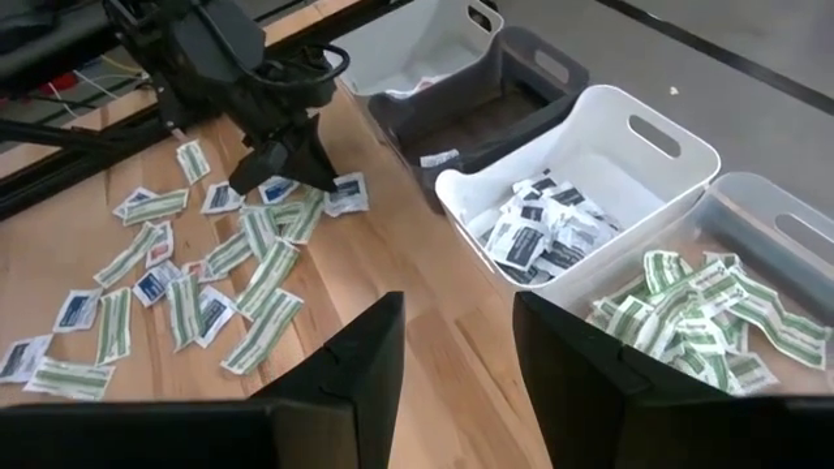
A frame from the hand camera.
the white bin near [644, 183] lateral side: right
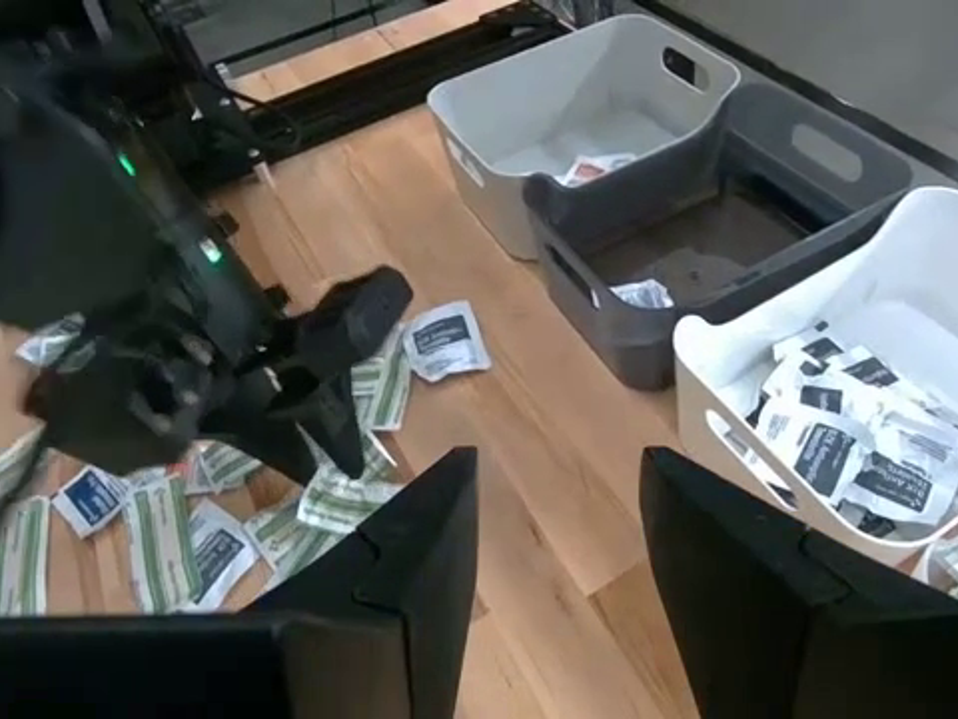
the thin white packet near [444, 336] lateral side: left
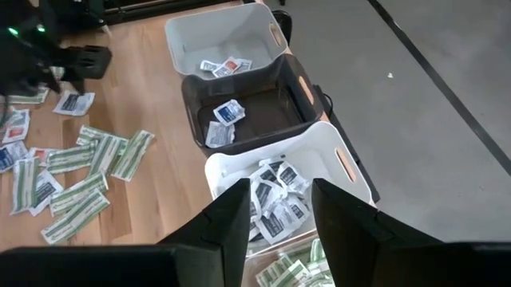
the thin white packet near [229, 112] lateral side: left
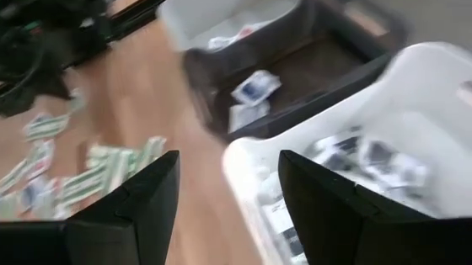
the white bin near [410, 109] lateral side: right
